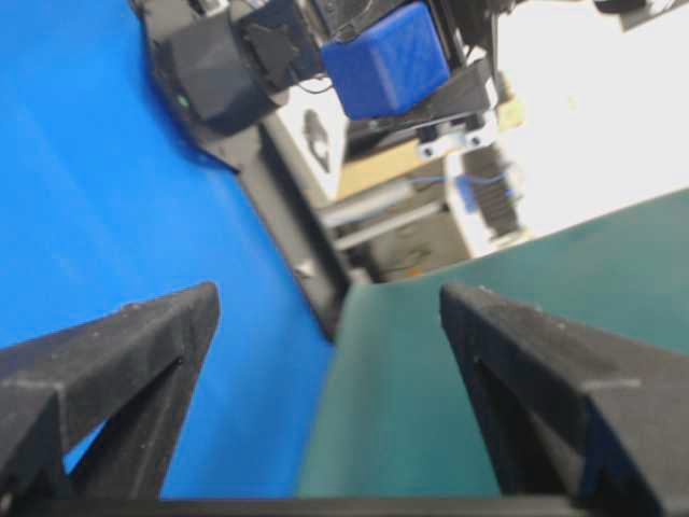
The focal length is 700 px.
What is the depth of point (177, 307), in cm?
13.1
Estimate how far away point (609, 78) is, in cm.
261.1
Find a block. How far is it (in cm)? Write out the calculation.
Location: (384, 58)
Edges: (336, 89), (439, 43)
Span in pixels = √((439 - 336)² + (89 - 43)²) = 113 px
Real span ≈ 5.4 cm
Distance from the camera = focal length × real span / span in pixels = 700 × 5.4 / 113 = 33.5 cm
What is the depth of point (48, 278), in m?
0.48
